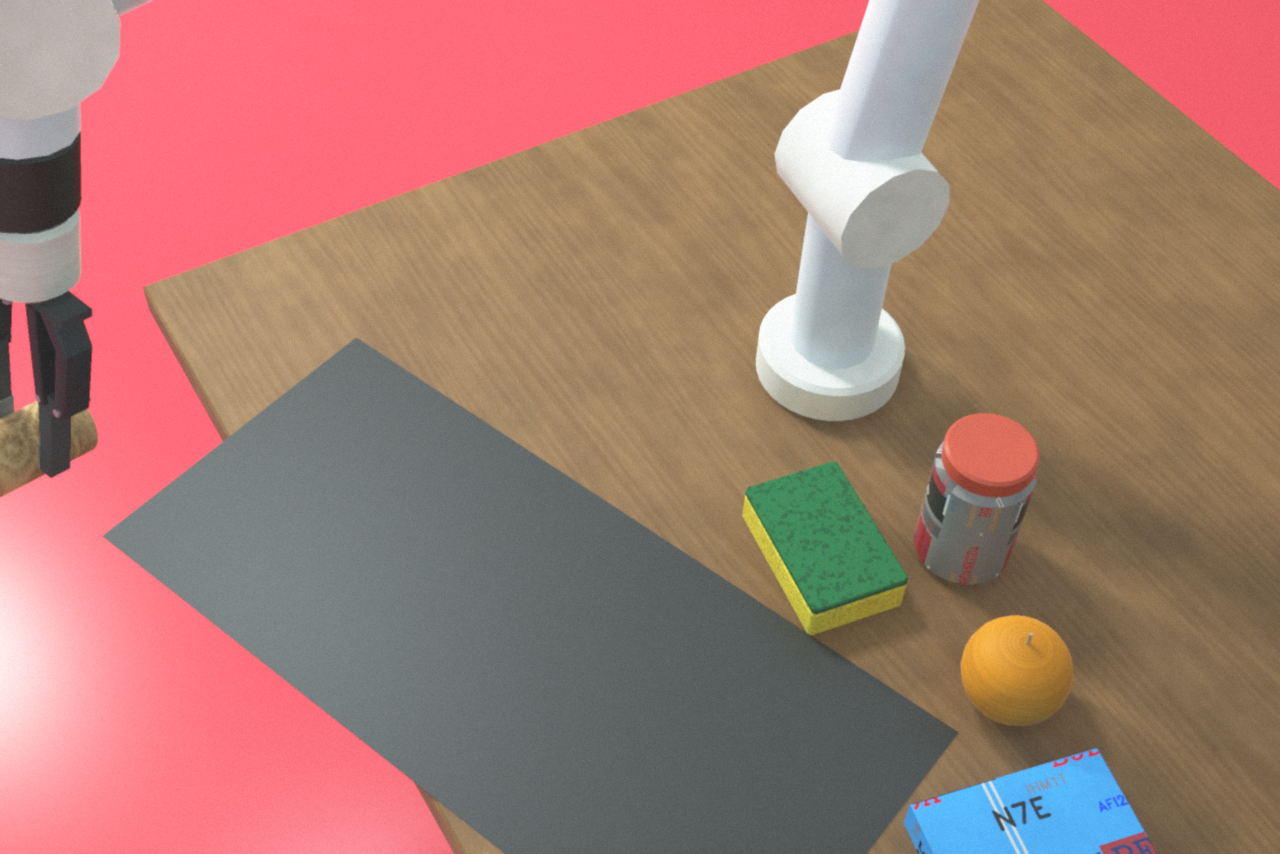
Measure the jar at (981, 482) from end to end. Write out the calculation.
True span ~ 11.7 cm
Edge pixels: (954, 582), (1000, 416)
Span in pixels = sqrt((1000 - 954)**2 + (582 - 416)**2) = 172 px
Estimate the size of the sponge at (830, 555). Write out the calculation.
True span ~ 10.9 cm
Edge pixels: (786, 476), (864, 617)
Span in pixels = sqrt((864 - 786)**2 + (617 - 476)**2) = 161 px
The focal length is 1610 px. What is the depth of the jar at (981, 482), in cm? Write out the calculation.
Distance = focal length * true span / span in pixels = 1610 * 11.7 / 172 = 109.5 cm
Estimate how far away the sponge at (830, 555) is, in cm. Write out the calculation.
Distance = focal length * true span / span in pixels = 1610 * 10.9 / 161 = 109.0 cm
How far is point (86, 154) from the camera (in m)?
2.35
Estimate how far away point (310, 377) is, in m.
1.17
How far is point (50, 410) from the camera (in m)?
0.85
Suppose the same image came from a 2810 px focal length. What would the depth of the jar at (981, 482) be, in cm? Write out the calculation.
Distance = focal length * true span / span in pixels = 2810 * 11.7 / 172 = 191.1 cm
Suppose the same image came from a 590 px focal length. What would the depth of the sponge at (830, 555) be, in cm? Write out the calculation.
Distance = focal length * true span / span in pixels = 590 * 10.9 / 161 = 39.9 cm
